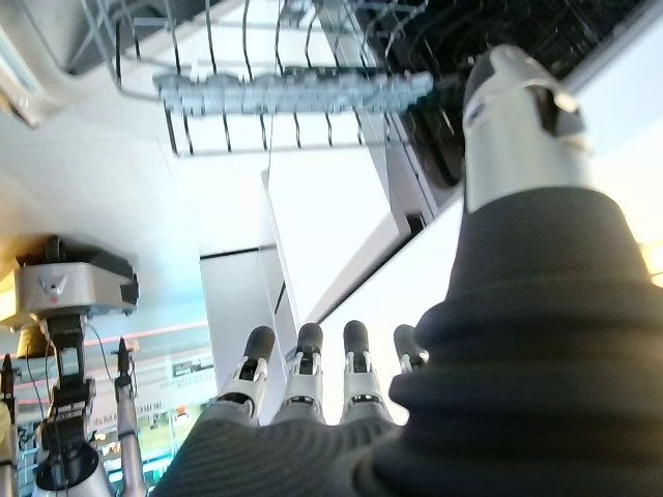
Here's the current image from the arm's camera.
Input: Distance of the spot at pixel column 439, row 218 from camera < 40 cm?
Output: yes
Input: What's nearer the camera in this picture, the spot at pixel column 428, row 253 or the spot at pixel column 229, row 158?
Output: the spot at pixel column 428, row 253
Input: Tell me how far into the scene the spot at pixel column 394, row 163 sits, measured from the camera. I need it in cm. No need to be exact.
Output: 39 cm
